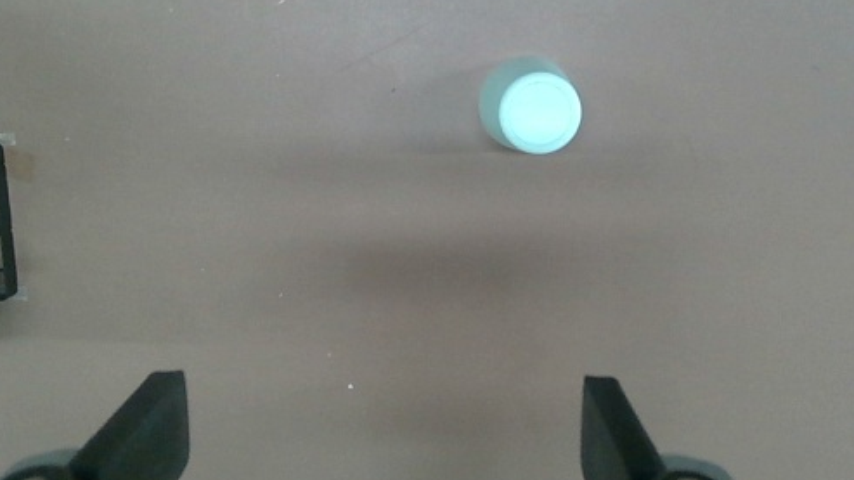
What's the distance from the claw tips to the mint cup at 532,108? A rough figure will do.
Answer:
About 31 centimeters
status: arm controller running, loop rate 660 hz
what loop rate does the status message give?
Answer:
660 hz
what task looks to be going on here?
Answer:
the gripper may be getting ready to pick something up, though it isn't holding anything yet.
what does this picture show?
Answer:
a pale blue-green cup-like object sits on a plain brownish-grey surface, with two dark gripper fingers at the bottom and part of a black object at the left edge.
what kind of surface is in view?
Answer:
it's a plain, flat brownish-grey surface with a few small specks on it.
